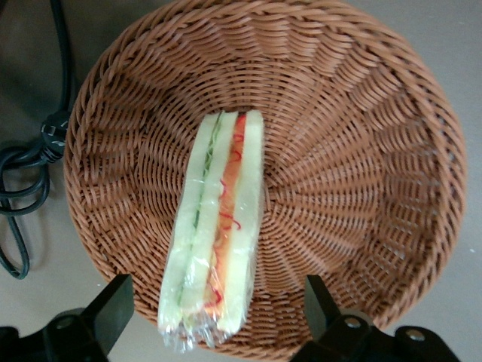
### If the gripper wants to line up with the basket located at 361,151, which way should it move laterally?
right

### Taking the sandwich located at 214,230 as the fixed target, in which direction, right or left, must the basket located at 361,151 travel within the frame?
left

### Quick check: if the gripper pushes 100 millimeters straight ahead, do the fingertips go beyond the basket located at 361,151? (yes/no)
yes

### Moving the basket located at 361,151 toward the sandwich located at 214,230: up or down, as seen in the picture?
down

